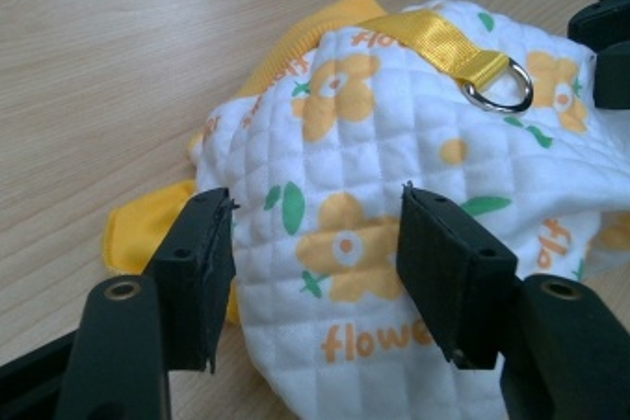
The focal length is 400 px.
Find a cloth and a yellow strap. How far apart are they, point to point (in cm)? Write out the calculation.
Cloth: at (344, 125), depth ≈ 11.8 cm
Yellow strap: at (419, 28), depth ≈ 12.6 cm
Difference in the image plane ≈ 4.1 cm
Depth difference = 12.6 - 11.8 = 0.8 cm
Straight-line distance = √(difference in the image plane² + depth difference²) = √(4.1² + 0.8²) = 4.2 cm
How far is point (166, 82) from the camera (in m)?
0.209
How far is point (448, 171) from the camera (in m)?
0.095
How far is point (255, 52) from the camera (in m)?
0.233
